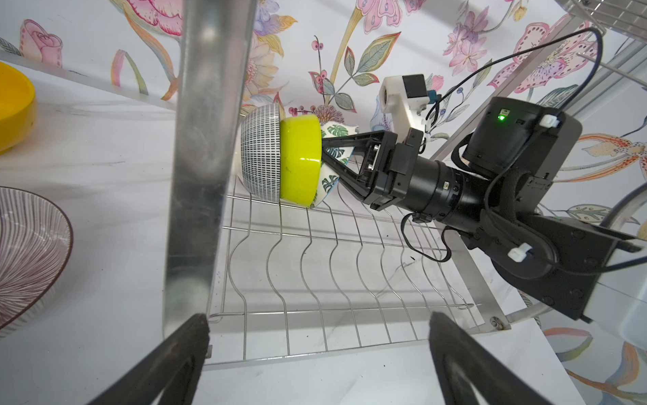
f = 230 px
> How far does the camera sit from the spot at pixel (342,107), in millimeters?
468 millimeters from the camera.
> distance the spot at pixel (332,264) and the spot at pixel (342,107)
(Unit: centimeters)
Around 30.1 centimeters, point to point.
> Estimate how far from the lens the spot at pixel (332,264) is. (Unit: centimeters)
Roughly 32.6 centimeters from the viewpoint.
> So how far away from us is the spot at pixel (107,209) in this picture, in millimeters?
245 millimeters, roughly.
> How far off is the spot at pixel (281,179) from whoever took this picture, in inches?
10.2 inches from the camera.
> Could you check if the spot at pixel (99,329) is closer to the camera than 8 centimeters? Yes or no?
No.
